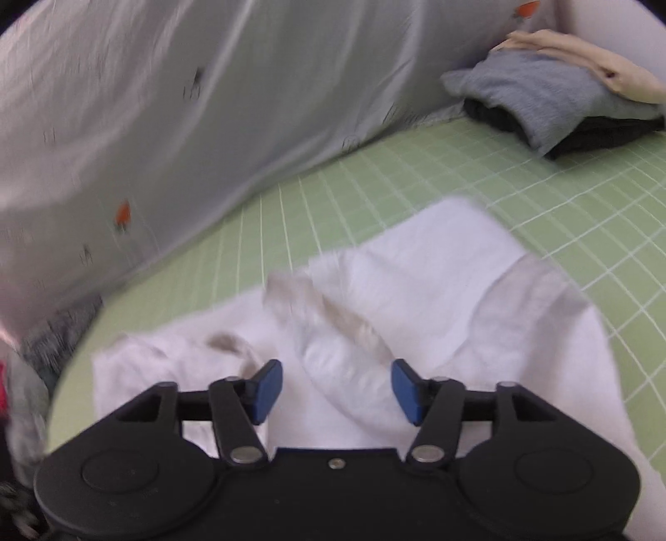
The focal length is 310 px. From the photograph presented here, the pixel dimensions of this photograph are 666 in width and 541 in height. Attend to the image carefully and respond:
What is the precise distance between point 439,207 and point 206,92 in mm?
383

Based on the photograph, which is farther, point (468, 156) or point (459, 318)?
point (468, 156)

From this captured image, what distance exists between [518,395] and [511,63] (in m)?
0.422

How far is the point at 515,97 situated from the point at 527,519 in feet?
1.190

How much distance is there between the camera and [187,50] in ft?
1.028

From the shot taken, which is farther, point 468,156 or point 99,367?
point 468,156

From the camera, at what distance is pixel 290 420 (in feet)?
0.706

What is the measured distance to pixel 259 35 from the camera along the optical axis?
32.8 centimetres

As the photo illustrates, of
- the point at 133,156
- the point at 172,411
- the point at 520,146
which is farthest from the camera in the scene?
the point at 133,156

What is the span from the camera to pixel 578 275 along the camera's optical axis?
19.6 centimetres

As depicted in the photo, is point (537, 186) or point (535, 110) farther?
point (537, 186)

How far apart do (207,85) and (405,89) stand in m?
0.308

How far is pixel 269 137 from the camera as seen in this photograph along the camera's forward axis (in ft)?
1.499

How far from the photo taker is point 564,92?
0.217m

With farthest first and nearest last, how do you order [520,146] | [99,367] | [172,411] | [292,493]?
[520,146]
[99,367]
[172,411]
[292,493]

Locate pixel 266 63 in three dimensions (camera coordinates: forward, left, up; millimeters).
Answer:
(364, 111, 337)

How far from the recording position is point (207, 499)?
0.138 ft

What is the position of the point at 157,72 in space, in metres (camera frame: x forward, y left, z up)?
(0.321, 0.274, 0.327)

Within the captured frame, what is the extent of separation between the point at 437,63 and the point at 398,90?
0.084m

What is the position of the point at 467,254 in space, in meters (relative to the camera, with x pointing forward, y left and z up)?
(0.241, -0.104, 0.030)

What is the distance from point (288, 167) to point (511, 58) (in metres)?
0.399

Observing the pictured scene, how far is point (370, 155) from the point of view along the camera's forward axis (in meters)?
0.468

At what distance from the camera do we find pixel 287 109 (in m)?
0.429
